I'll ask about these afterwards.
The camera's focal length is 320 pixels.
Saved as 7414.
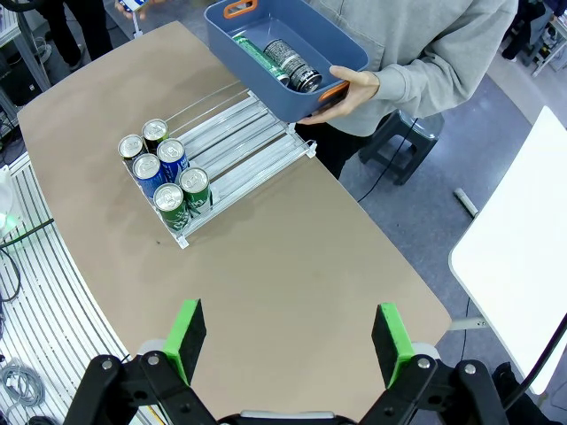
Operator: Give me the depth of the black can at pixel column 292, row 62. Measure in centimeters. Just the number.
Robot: 50.8
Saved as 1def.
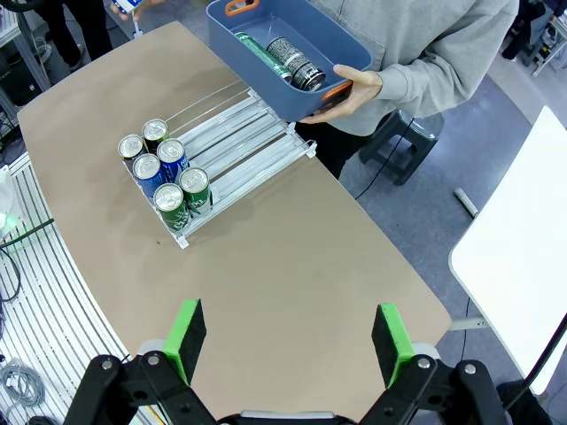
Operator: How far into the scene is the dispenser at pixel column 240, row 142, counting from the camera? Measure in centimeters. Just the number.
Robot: 72.8
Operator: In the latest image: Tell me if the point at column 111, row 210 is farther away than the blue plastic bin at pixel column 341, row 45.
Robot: yes
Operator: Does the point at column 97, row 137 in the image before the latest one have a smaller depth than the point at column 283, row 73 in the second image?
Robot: no
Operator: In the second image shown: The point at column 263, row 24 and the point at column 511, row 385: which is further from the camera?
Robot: point at column 511, row 385
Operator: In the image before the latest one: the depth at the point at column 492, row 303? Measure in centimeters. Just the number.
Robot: 70.4
